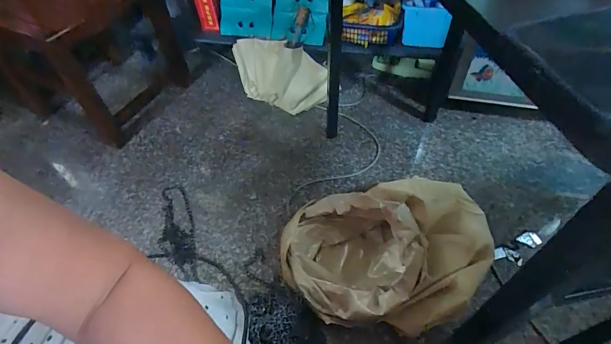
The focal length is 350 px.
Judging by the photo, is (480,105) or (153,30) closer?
(480,105)

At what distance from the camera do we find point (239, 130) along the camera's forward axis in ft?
4.06

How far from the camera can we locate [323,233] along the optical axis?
93.0 cm

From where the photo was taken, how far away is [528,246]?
86.1cm

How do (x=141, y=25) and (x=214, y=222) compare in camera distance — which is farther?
(x=141, y=25)

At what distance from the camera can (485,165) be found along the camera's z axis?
1.05 m

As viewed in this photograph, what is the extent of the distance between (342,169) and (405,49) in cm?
52.4

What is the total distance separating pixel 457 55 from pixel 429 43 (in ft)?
0.37

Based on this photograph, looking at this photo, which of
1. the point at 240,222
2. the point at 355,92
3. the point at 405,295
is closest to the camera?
the point at 405,295

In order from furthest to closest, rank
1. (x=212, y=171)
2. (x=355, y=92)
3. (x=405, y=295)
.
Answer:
(x=355, y=92), (x=212, y=171), (x=405, y=295)

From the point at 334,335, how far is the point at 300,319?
0.381 feet

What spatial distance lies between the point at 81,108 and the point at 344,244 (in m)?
1.04

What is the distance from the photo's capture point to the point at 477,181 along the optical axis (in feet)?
3.35

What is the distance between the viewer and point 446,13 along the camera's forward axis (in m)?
1.08

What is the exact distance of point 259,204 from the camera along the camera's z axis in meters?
1.04

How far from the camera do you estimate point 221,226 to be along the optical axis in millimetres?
1005

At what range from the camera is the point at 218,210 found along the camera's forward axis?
1036 millimetres

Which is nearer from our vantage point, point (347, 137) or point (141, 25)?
point (347, 137)

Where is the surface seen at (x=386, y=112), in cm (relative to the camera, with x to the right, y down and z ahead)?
(29.1, -21.2, 125.3)

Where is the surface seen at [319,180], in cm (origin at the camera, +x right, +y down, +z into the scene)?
(4.4, 2.6, 108.3)

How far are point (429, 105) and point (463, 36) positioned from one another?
0.24 metres

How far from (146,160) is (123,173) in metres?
0.09

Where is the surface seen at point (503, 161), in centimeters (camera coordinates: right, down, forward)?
(61.2, -3.2, 108.0)
